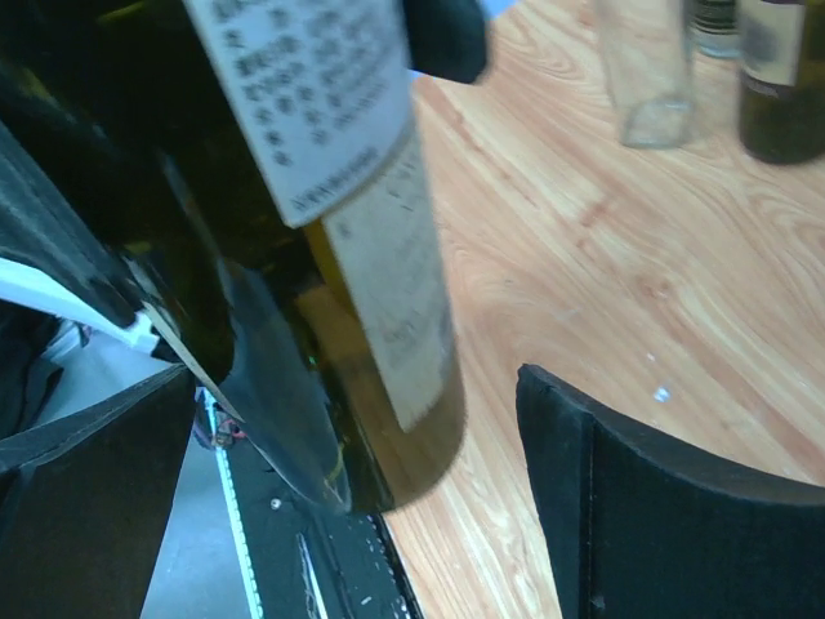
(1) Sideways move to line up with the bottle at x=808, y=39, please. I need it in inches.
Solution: Right by 10 in.
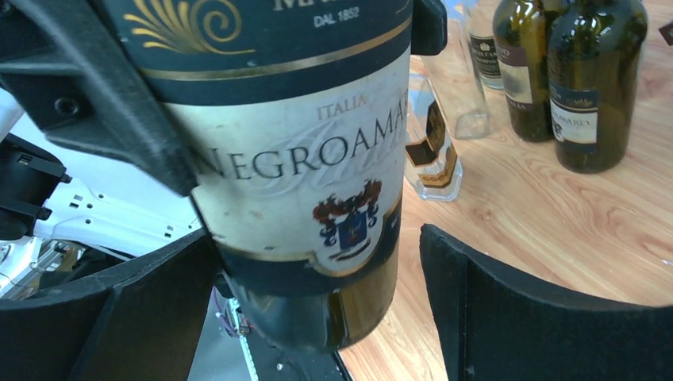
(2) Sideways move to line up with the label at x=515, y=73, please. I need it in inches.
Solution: Right by 9 in.
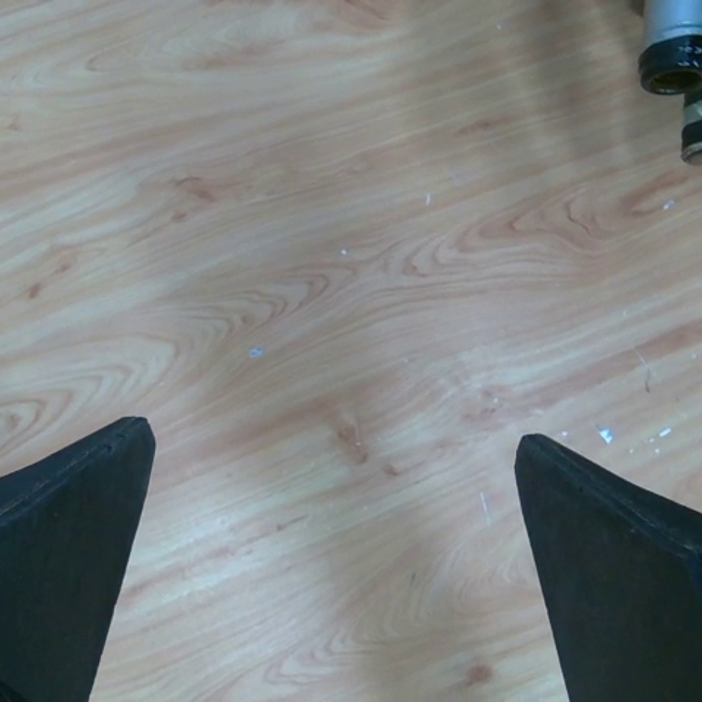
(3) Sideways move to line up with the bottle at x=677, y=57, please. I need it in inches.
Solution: Right by 5 in.
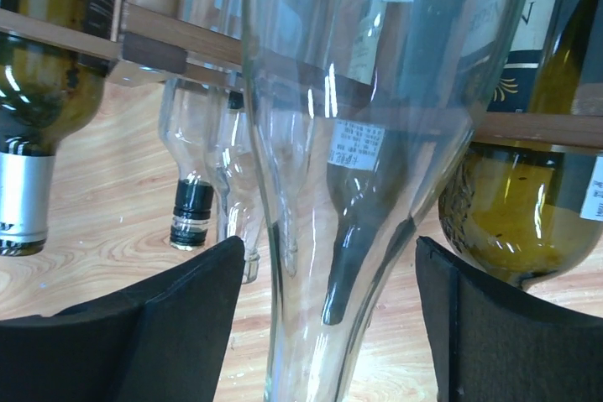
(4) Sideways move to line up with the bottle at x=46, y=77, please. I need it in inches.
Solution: Left by 7 in.
